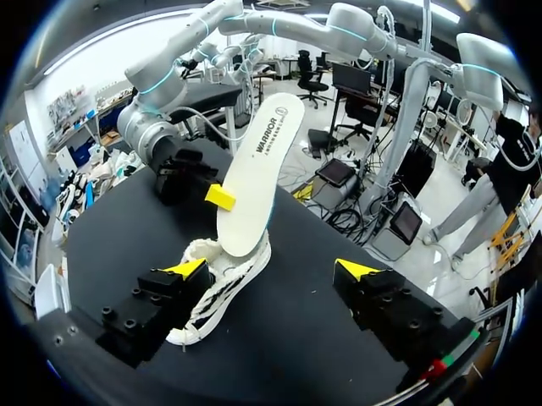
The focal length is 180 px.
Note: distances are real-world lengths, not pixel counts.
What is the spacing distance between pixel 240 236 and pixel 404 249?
3.373 ft

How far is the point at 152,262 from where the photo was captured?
0.963 ft

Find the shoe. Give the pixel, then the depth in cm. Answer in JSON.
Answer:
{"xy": [218, 280], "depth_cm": 19.3}

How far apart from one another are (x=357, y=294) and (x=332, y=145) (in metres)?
2.088

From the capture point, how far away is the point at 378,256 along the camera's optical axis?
0.968m

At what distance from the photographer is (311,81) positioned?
2958 mm

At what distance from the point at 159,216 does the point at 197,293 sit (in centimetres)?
37.2

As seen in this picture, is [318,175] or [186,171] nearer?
[186,171]

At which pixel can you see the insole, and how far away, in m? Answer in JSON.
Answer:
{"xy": [256, 173], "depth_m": 0.238}

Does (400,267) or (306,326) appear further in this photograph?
(400,267)

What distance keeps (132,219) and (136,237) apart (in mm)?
68

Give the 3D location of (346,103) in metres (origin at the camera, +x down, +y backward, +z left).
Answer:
(-1.214, -1.904, -0.939)

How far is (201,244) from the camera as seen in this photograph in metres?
0.235

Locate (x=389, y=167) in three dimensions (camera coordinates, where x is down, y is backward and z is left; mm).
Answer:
(-179, -838, -656)

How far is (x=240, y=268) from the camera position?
0.710ft

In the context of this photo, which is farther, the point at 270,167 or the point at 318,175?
the point at 318,175

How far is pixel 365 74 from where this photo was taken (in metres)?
1.078

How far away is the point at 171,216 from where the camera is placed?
375 mm

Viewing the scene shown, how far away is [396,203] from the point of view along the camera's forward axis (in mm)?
1009
